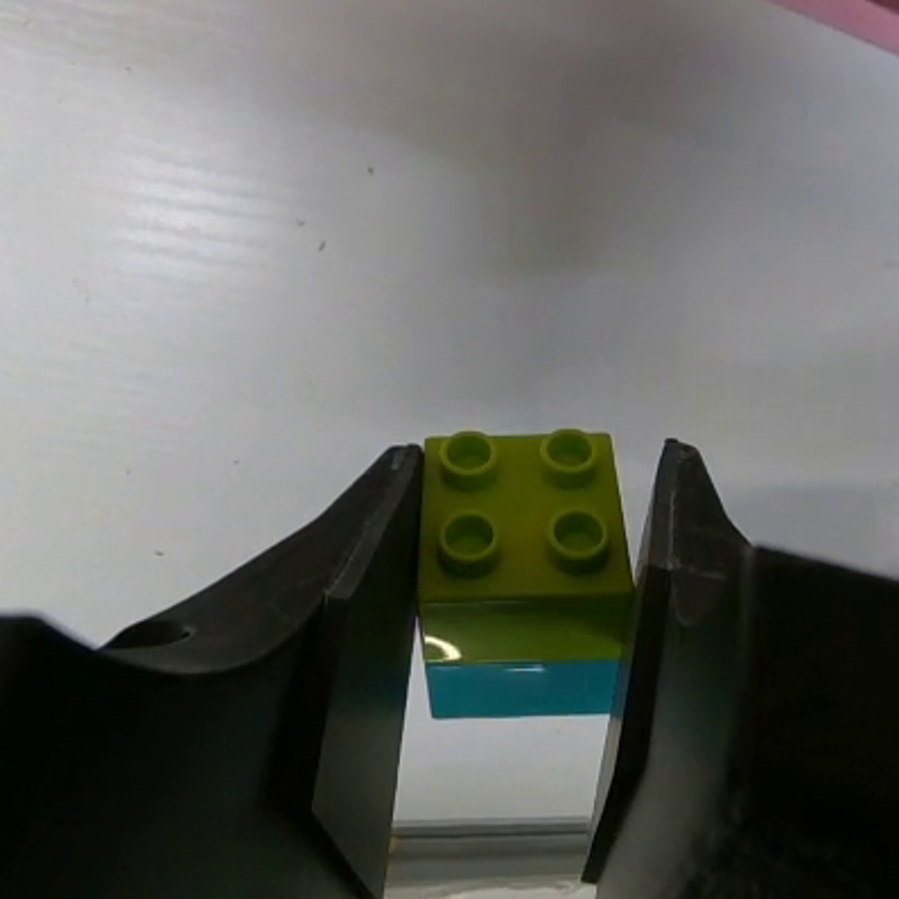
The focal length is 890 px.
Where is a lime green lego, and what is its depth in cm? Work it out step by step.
Position in the image: (522, 525)
Edge pixels: (521, 438), (526, 661)
Span in the image = sqrt((526 - 521)^2 + (661 - 438)^2) = 223 px
Real span: about 3.6 cm
Depth = focal length * real span / span in the image = 890 * 3.6 / 223 = 14.4 cm
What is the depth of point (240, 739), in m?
0.061
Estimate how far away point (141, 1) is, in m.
0.161
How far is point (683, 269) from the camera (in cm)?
22.0
